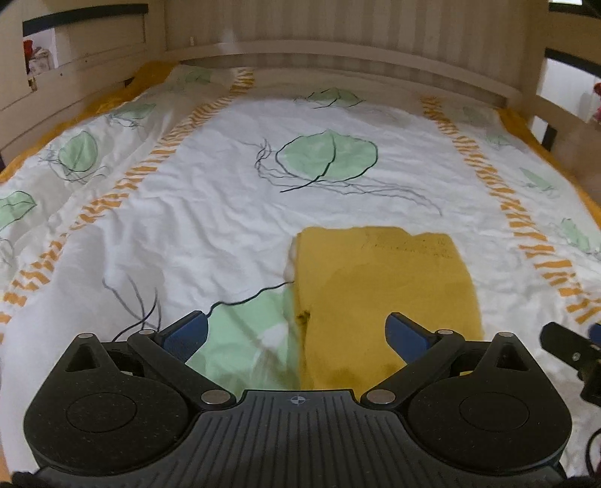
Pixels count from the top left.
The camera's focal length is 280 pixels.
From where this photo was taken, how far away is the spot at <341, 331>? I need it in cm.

24.6 centimetres

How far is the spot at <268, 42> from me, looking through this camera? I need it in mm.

978 millimetres

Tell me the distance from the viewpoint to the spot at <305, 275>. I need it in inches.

11.7 inches

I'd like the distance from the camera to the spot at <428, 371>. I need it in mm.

69 millimetres

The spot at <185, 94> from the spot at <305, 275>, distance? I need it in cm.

85.8 centimetres

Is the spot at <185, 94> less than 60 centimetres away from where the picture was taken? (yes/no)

No

